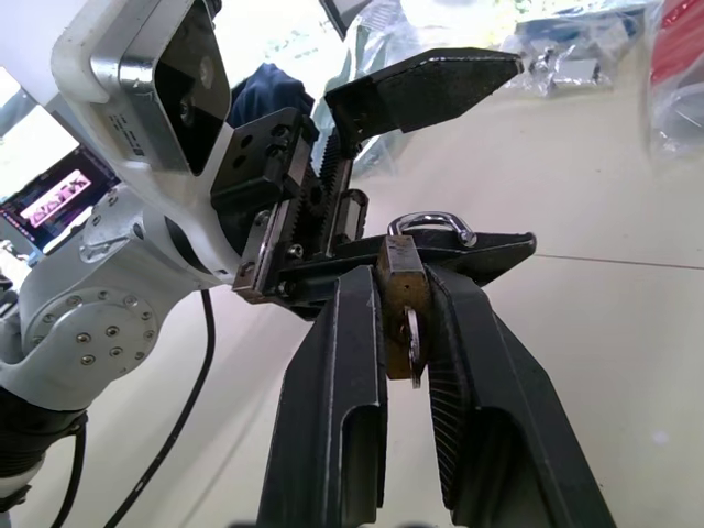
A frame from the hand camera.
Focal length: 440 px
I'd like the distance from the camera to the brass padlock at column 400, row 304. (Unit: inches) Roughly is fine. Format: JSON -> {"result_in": 3}
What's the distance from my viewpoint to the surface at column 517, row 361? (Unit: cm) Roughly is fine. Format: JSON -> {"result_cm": 7}
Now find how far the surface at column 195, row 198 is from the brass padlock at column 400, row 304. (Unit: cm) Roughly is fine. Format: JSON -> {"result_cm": 8}
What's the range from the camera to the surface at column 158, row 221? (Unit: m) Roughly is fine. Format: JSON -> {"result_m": 0.17}
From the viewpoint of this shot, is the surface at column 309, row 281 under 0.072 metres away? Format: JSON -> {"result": false}
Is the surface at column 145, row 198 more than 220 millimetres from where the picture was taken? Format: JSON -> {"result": false}
